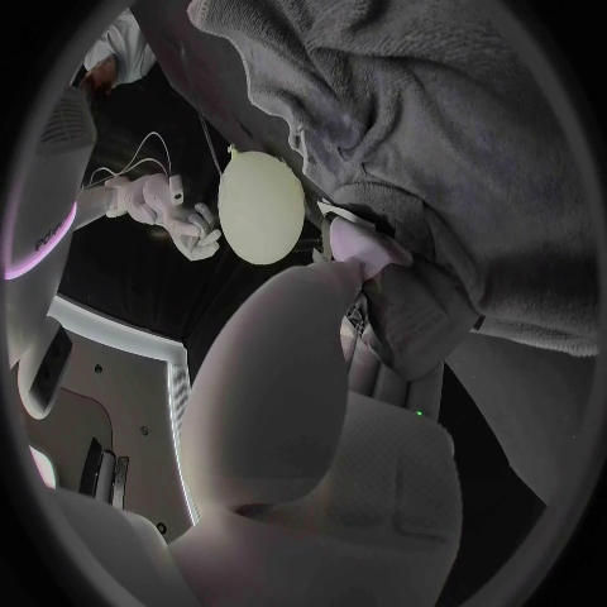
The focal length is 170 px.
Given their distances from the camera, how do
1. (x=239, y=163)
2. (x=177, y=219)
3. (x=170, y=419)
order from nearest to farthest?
1. (x=239, y=163)
2. (x=177, y=219)
3. (x=170, y=419)

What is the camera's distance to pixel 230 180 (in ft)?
0.783

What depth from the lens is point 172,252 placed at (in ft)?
3.659

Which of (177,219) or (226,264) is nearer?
(177,219)

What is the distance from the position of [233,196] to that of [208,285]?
143.3cm

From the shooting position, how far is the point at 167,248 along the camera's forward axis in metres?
1.073

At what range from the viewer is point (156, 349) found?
1296 mm

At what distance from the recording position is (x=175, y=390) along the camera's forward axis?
124.4cm

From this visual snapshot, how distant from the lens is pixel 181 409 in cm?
117.8

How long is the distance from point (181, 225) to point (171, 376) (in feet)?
5.140

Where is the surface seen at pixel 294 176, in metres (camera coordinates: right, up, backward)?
(-0.020, 0.174, -0.261)

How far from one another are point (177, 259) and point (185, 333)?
74.0 cm

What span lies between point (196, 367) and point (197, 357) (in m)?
0.078

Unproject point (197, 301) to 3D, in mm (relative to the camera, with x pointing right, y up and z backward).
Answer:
(-1054, 17, -1483)

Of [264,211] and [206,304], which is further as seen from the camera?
[206,304]

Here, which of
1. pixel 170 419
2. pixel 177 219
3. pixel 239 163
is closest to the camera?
pixel 239 163

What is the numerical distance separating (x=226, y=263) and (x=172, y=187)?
115.3 cm

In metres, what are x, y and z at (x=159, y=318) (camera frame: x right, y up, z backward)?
(-1.454, -0.115, -1.341)

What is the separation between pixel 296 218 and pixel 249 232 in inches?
3.34

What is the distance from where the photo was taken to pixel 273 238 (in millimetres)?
293

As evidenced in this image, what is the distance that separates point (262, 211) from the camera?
267 mm

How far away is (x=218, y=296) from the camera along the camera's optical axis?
1.357m

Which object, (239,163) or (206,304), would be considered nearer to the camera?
(239,163)
